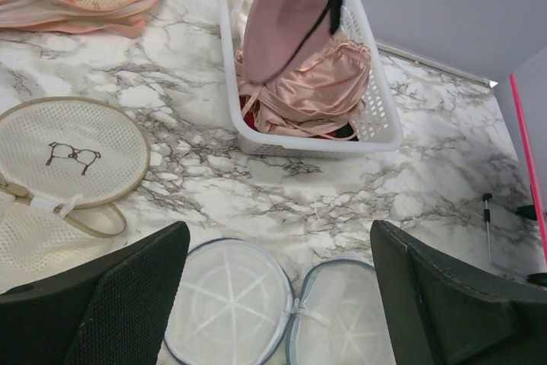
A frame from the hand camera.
> does the laundry bag @ (x=67, y=147) fall within 20 centimetres of gripper tips
Yes or no?
no
> Sideways adjustment for the pink bra @ (x=305, y=104)?
My estimate is 2.2 centimetres to the right.
> Along the approach axis only, how far from the fingertips to the pink bra @ (x=305, y=104)?
Approximately 28.4 centimetres.
